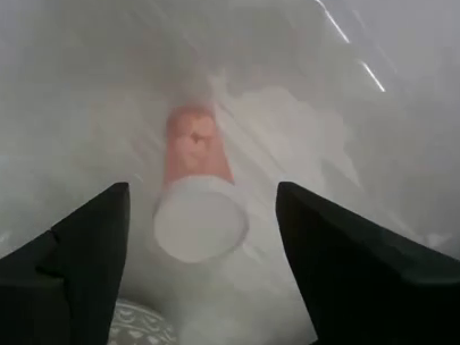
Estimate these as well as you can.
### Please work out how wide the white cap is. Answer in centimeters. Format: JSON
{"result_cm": 2.6}

